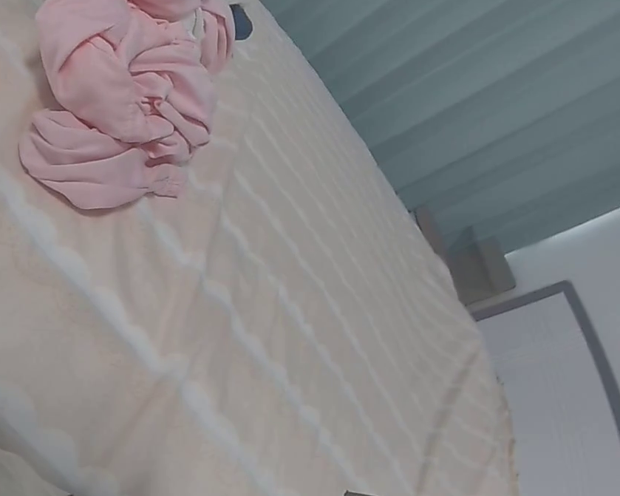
- The spot at pixel (39, 216) is how far from the camera? A rough figure will do. Use a full sentence.
- The spot at pixel (39, 216) is at a depth of 16cm.
- Relative to the camera, is the spot at pixel (307, 15) farther off than the spot at pixel (87, 474)? Write 1 for yes and 0 for no.
- 1
- The spot at pixel (411, 157) and the spot at pixel (343, 38): distance? A rough figure will do. Use a full sentence.
- Measured point to point, the spot at pixel (411, 157) and the spot at pixel (343, 38) are 50cm apart.
- Could you figure out which of the spot at pixel (411, 157) and the spot at pixel (224, 399) is farther away? Use a full sentence.
- Between the spot at pixel (411, 157) and the spot at pixel (224, 399), the greater distance from the camera belongs to the spot at pixel (411, 157).
- How long would a straight line from the spot at pixel (307, 15) to the spot at pixel (87, 474) be? A rough figure will do. Use a full sentence.
- Taking depth into account, the spot at pixel (307, 15) and the spot at pixel (87, 474) are 146cm apart.
- Say the depth of the spot at pixel (343, 38). A rough figure will do. Use a full sentence.
- The z-distance from the camera to the spot at pixel (343, 38) is 132cm.
